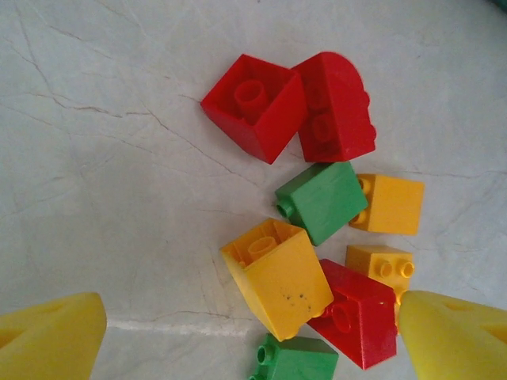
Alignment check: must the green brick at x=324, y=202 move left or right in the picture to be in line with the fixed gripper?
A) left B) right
A
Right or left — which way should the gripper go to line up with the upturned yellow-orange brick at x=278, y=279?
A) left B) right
B
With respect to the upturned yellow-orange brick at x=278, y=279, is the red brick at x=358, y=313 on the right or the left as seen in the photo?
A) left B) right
B
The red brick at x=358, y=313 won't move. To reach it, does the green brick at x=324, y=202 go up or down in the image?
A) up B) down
B
